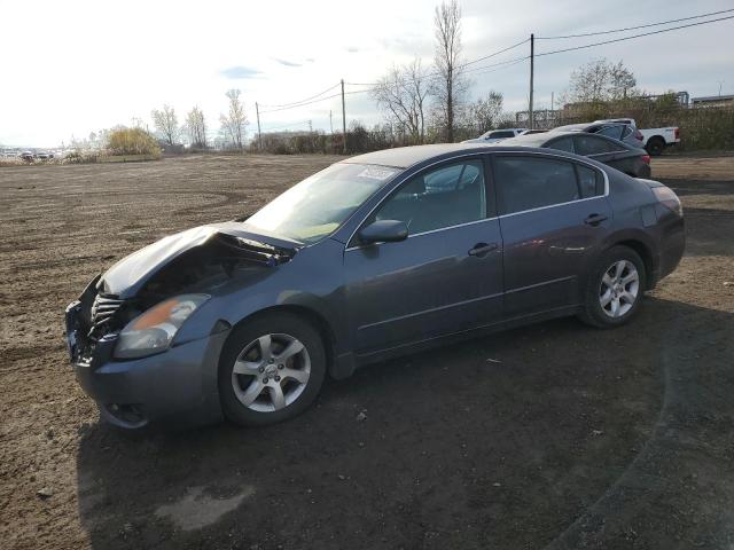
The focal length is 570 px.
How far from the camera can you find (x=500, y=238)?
4.23 m

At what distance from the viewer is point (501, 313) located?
4.33 m

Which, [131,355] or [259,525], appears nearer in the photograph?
[259,525]

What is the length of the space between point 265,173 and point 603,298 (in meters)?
24.8

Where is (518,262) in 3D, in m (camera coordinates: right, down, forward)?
(1.14, -0.09, 4.32)

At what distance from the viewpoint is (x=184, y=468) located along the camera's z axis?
10.4 feet

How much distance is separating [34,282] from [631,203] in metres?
7.04

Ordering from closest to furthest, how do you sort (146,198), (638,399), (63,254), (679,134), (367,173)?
1. (638,399)
2. (367,173)
3. (63,254)
4. (146,198)
5. (679,134)

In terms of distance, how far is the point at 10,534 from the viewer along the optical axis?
2.69 meters

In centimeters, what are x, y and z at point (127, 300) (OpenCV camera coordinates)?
(-145, 16, 348)

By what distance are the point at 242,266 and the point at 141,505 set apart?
4.68 ft

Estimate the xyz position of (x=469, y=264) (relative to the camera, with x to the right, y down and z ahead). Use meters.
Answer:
(0.73, -0.08, 4.09)

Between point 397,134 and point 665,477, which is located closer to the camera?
point 665,477

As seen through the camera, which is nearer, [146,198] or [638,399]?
[638,399]

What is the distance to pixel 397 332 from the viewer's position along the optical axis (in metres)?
3.90

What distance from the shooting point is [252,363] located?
3.45 meters

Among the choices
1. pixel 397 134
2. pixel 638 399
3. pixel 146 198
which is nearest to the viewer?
pixel 638 399

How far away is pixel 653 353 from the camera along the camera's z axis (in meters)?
4.38

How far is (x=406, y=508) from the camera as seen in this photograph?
2.73 meters

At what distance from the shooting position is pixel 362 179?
4.30 metres

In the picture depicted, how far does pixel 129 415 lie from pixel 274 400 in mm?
836

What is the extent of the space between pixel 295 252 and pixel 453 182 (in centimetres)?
137

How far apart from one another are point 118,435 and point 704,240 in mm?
8131
